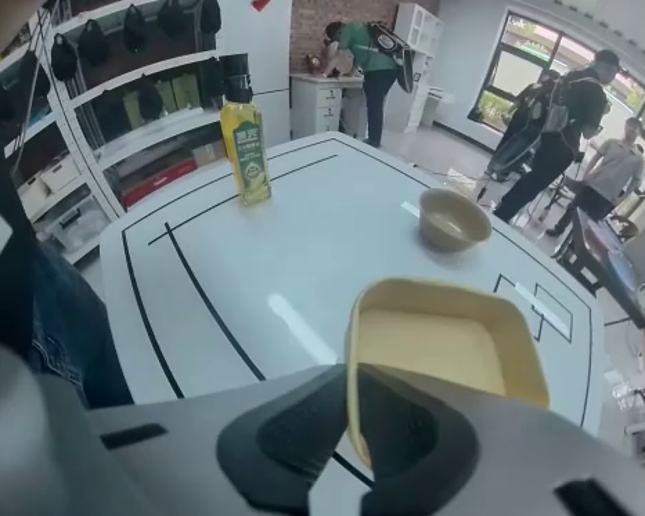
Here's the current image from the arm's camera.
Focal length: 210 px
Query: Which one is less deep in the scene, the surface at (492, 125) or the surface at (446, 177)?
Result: the surface at (446, 177)
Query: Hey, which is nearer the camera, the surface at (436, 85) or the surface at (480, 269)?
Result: the surface at (480, 269)
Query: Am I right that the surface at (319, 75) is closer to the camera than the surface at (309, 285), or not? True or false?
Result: false
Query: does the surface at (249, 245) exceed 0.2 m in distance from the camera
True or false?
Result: true
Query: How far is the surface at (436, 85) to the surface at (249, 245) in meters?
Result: 4.49 m
